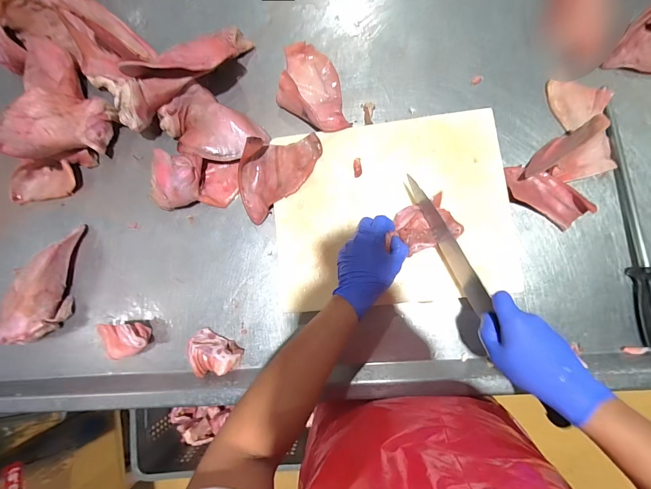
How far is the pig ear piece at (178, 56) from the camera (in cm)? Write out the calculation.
Opposite edges: (128, 76), (246, 39)
True span ~ 20.5 cm
Apparent span = sqrt((246 - 128)**2 + (76 - 39)**2) = 124 px
Focal length ~ 310 px
Distance = focal length * true span / apparent span = 310 * 20.5 / 124 = 51.2 cm
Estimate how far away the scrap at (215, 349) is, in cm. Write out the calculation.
Opposite edges: (187, 352), (244, 352)
True span ~ 9.4 cm
Apparent span = 244 - 187 = 57 px
Distance = focal length * true span / apparent span = 310 * 9.4 / 57 = 51.1 cm
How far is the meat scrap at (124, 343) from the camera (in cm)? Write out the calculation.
Opposite edges: (98, 333), (152, 333)
True span ~ 9.0 cm
Apparent span = 152 - 98 = 54 px
Distance = focal length * true span / apparent span = 310 * 9.0 / 54 = 51.7 cm
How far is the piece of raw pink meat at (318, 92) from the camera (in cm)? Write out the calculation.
Opposite edges: (313, 46), (313, 126)
True span ~ 14.1 cm
Apparent span = 126 - 46 = 80 px
Distance = focal length * true span / apparent span = 310 * 14.1 / 80 = 54.6 cm
